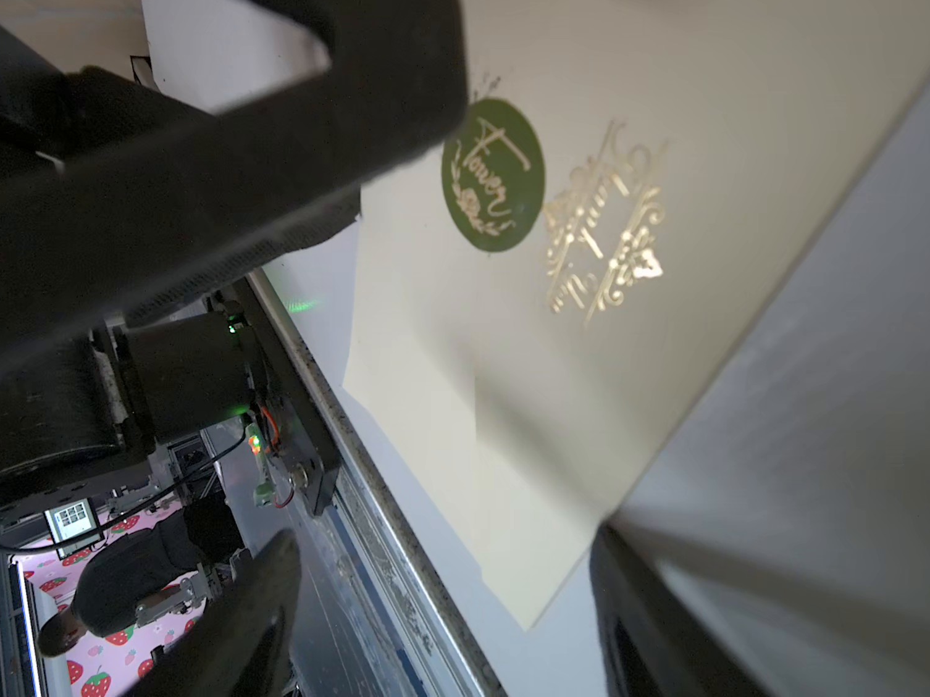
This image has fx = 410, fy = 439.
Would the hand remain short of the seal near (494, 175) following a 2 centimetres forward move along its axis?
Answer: yes
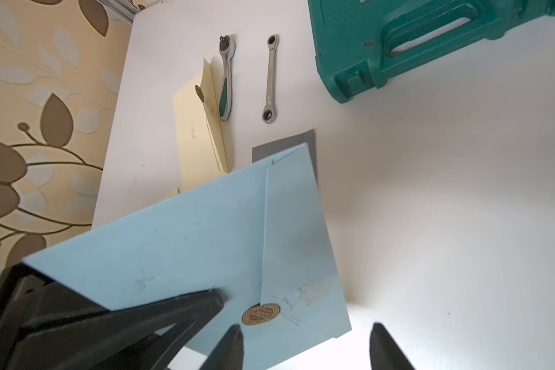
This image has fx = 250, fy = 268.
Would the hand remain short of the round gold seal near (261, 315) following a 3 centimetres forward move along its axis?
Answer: yes
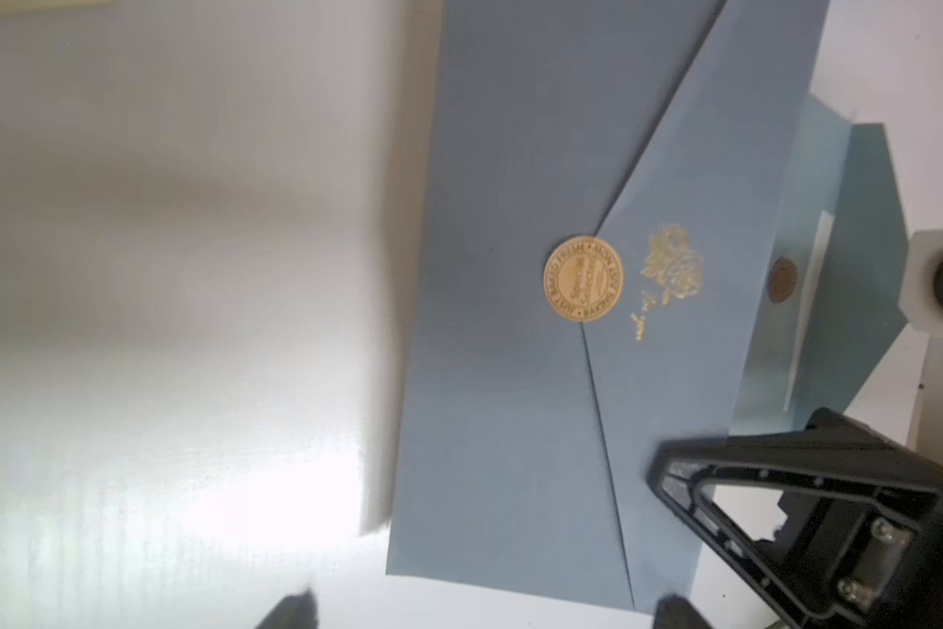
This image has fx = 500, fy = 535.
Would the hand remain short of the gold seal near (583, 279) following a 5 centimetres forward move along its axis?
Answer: yes
